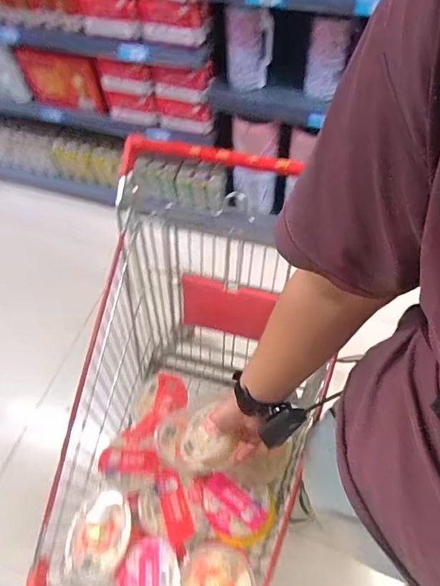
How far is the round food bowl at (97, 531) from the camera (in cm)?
77.2
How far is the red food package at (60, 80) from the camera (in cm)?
164.4
